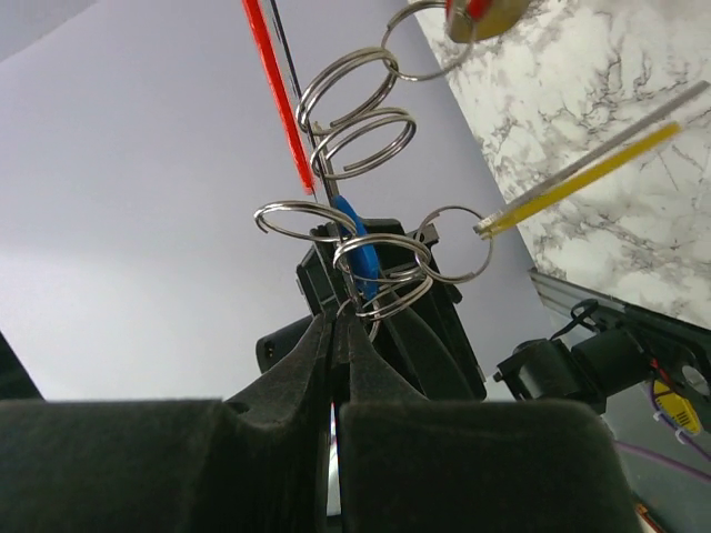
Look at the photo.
For the surface at (201,471) versus the surface at (161,192), closer to the camera is the surface at (201,471).
Subtracting the depth of the surface at (548,127) from that of the surface at (170,71) gives 29.2cm.
The real-world distance between the surface at (170,71) and the surface at (198,177) is approximately 18.0cm.
